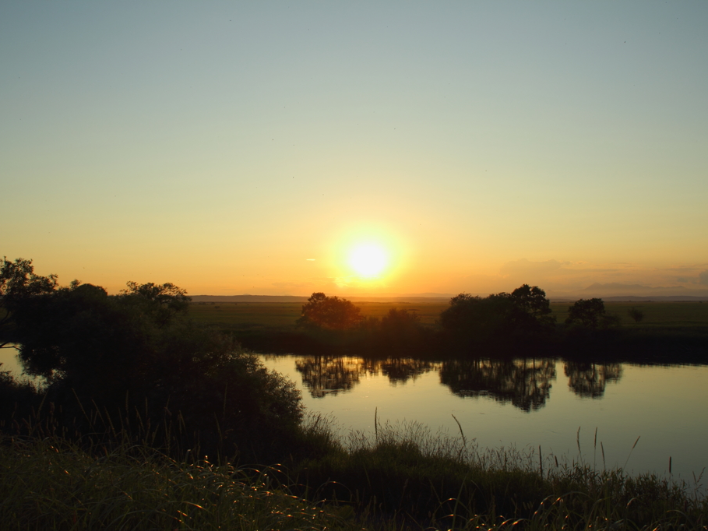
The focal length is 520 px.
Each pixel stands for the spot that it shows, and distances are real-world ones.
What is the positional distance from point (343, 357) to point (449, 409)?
883 inches

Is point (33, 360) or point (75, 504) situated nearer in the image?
point (75, 504)

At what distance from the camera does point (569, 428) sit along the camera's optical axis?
21965 millimetres

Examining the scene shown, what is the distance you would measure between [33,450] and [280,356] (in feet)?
142

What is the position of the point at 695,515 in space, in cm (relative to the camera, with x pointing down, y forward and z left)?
(429, 880, -588)

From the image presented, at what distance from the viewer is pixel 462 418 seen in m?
24.1

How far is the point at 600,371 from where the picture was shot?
123 feet

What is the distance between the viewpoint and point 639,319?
6245cm

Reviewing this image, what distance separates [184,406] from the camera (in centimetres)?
1777

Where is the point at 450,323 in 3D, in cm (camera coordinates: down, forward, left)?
(583, 5184, -966)

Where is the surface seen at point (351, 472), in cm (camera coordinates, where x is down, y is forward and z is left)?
(542, 1366, 6)

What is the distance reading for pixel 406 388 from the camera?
3279cm

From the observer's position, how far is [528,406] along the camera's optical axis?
1056 inches

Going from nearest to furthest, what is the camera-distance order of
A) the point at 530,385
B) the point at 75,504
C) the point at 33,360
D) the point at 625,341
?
the point at 75,504 < the point at 33,360 < the point at 530,385 < the point at 625,341

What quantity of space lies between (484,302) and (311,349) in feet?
57.8

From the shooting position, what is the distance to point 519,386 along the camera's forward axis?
1281 inches

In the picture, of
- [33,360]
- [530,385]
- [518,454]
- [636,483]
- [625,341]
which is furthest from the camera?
[625,341]

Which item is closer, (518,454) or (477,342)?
(518,454)

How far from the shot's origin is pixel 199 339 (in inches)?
818

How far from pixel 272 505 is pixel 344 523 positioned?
864 mm

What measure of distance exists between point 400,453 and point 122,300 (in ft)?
55.2

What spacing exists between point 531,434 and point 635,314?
4935 cm

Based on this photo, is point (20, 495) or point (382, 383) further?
point (382, 383)
